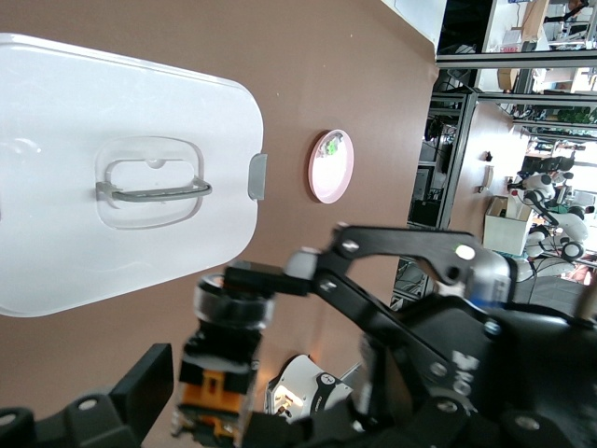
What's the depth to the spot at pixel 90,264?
About 35.0 cm.
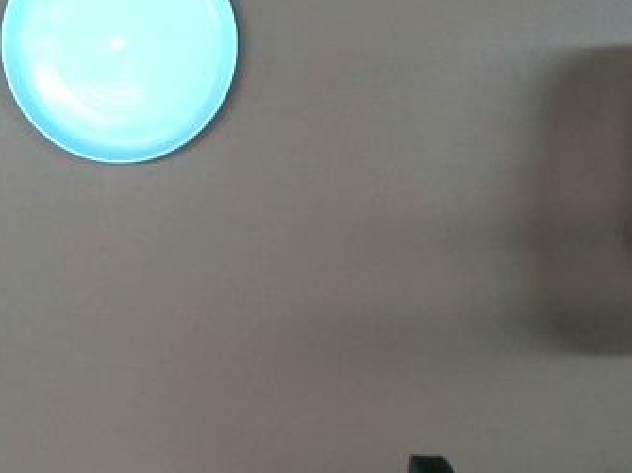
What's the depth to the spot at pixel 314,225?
About 60.8 cm.
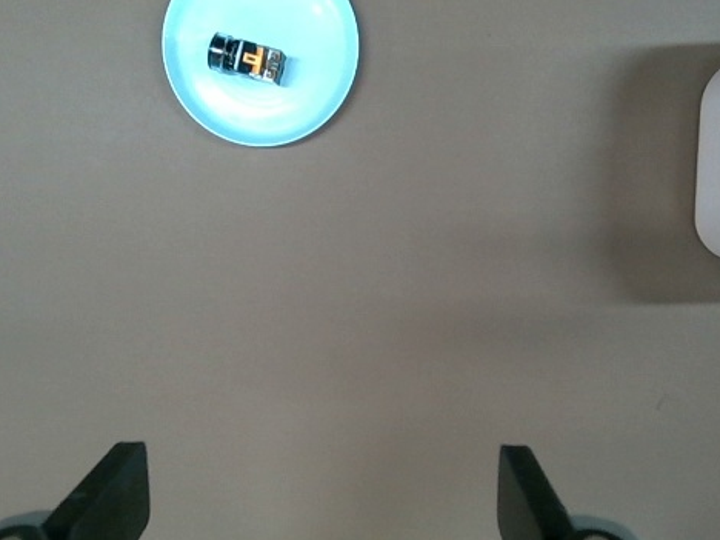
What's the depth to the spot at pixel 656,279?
About 61.0 cm.
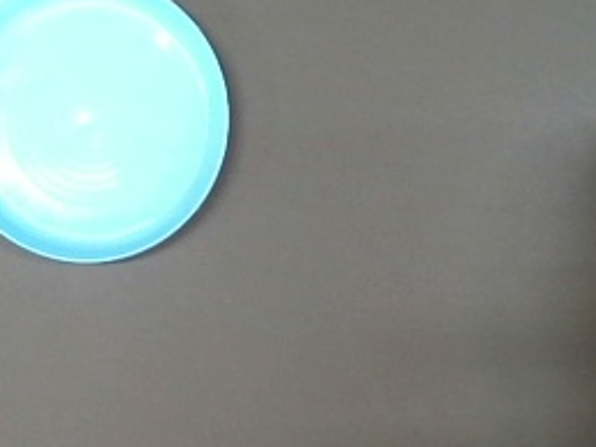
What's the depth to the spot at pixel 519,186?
About 61.5 cm.
